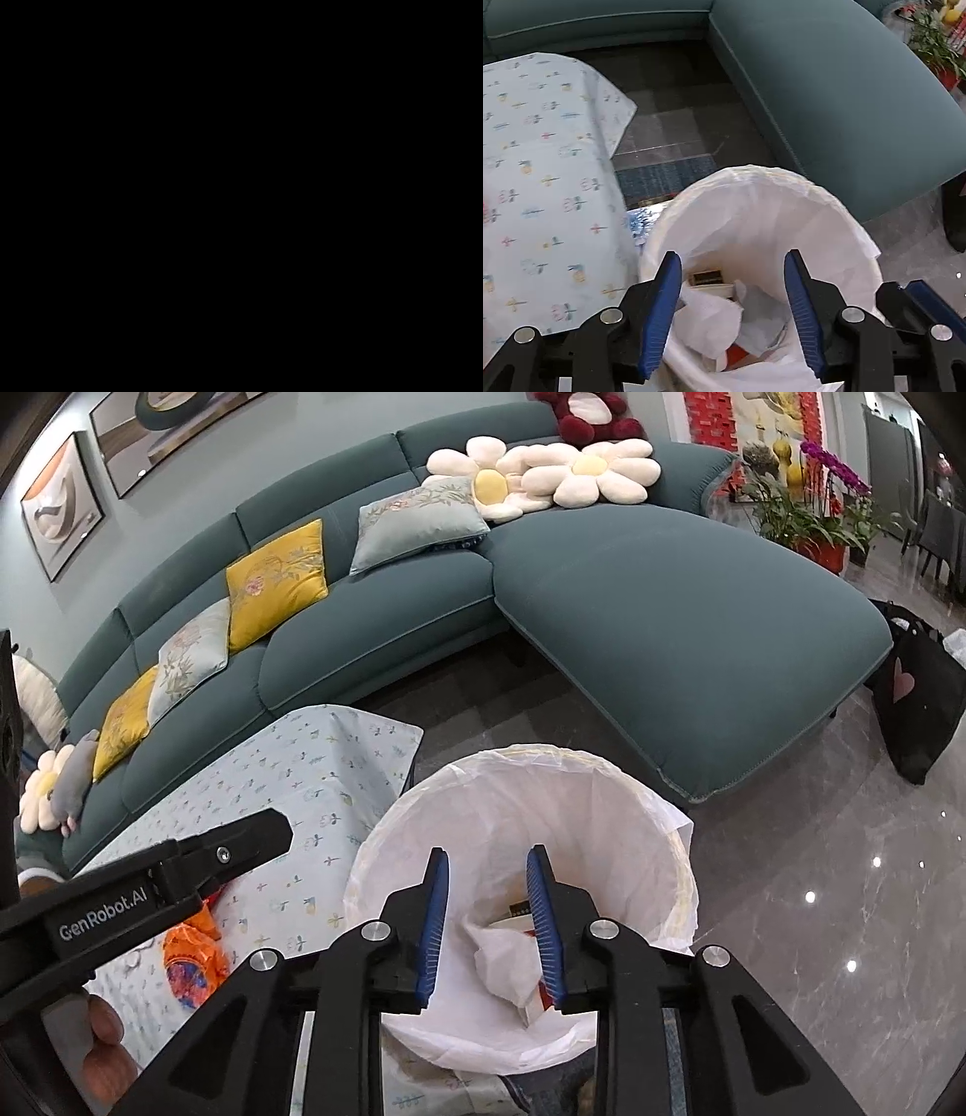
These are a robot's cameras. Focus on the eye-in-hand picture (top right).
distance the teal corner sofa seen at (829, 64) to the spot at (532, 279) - 683 mm.
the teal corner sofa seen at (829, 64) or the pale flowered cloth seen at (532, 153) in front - The pale flowered cloth.
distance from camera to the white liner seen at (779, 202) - 365 mm.
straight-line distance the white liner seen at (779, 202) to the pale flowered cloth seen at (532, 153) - 298 mm.
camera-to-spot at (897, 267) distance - 903 mm.
